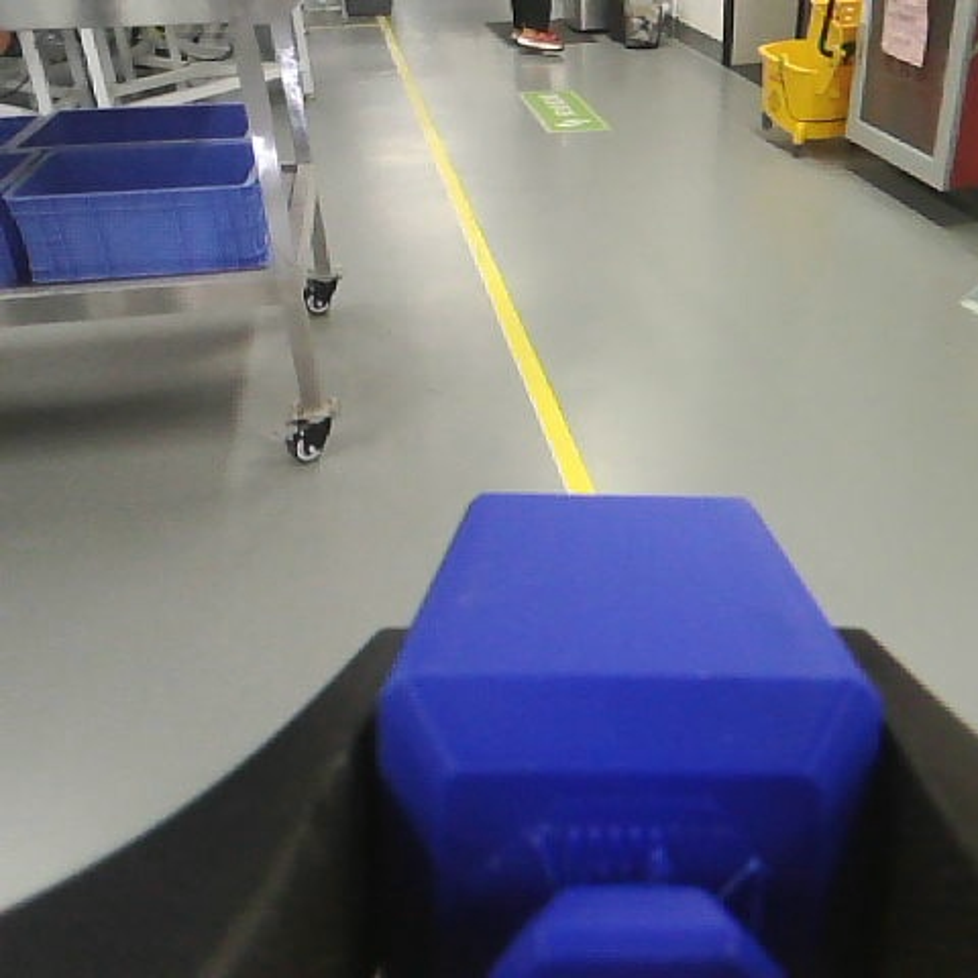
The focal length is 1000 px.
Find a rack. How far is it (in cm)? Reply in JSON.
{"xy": [292, 290], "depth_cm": 184.6}
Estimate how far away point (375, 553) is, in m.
1.753
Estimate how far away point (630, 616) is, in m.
0.104
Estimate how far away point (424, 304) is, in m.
2.662
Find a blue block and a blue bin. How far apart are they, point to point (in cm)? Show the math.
Blue block: pixel (600, 932), depth ≈ 7.6 cm
Blue bin: pixel (626, 701), depth ≈ 9.1 cm
Gap across the image ≈ 1.3 cm
Depth gap = 9.1 - 7.6 = 1.5 cm
Total distance = √(gap across the image² + depth gap²) = √(1.3² + 1.5²) = 2.0 cm
